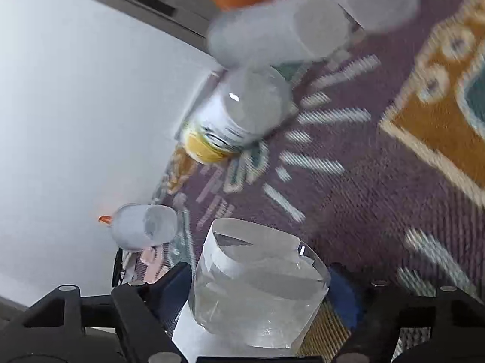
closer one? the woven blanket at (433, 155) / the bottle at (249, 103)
the woven blanket
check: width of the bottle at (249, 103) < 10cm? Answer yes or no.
yes
